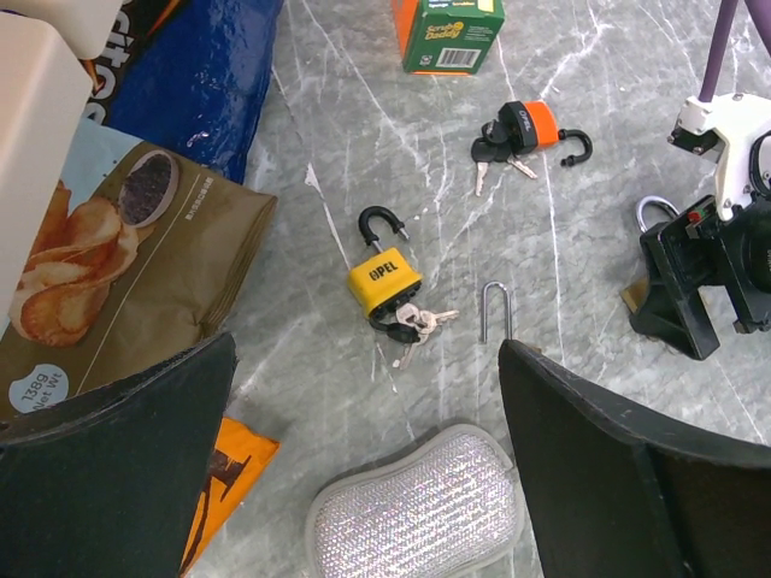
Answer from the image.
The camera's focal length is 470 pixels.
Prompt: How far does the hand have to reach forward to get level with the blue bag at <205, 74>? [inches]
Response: 9.1

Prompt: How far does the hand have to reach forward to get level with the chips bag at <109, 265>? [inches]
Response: 4.1

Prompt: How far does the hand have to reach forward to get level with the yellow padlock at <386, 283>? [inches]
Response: 5.5

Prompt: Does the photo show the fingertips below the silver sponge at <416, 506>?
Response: no

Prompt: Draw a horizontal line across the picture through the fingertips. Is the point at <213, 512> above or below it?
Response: below

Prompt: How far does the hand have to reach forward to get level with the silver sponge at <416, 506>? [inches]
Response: 0.4

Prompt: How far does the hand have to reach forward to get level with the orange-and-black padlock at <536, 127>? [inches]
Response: 11.6

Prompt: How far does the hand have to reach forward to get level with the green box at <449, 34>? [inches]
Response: 13.1

